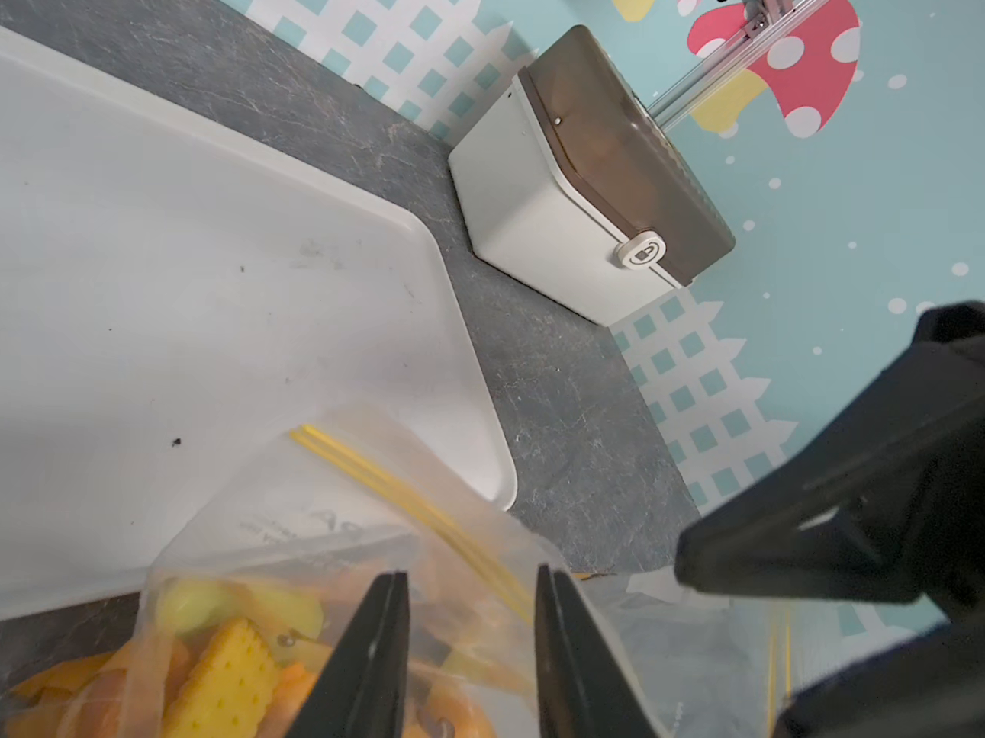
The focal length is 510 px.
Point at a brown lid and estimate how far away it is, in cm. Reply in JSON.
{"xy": [620, 161], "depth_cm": 50.5}
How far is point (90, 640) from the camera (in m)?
0.181
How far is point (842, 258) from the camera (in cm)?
66.8
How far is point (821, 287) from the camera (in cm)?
67.8
